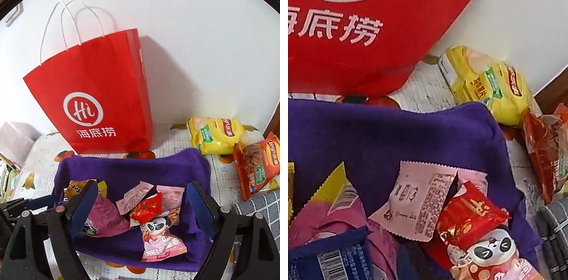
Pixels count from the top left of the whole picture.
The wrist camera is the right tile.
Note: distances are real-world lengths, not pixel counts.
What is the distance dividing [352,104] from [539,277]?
0.738 feet

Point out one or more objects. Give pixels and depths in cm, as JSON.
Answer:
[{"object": "pale pink packet", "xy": [419, 203], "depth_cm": 23.0}, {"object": "panda packet", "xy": [491, 260], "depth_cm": 21.7}, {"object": "red packet", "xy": [470, 217], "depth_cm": 22.6}, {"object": "magenta packet", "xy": [328, 227], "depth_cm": 14.9}]

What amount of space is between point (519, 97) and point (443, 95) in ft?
0.408

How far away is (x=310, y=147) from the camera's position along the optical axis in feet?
0.720

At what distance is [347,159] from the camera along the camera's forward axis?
0.239 m

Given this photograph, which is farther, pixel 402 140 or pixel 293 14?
pixel 402 140

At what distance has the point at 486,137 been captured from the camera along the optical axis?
1.081 feet

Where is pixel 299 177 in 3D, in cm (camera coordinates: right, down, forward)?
(-9.6, 2.8, 20.6)

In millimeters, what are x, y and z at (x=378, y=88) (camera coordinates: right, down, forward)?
(-49, -53, 297)

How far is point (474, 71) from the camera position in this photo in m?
0.382

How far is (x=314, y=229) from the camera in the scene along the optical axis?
0.487ft

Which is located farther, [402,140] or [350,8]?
[402,140]

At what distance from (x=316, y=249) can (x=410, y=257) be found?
0.051 metres

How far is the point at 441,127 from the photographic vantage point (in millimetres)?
298

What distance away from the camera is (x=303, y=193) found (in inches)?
7.95

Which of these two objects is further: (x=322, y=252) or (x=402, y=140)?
(x=402, y=140)

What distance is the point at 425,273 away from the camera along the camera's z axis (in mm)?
92

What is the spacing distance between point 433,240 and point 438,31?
0.172 meters
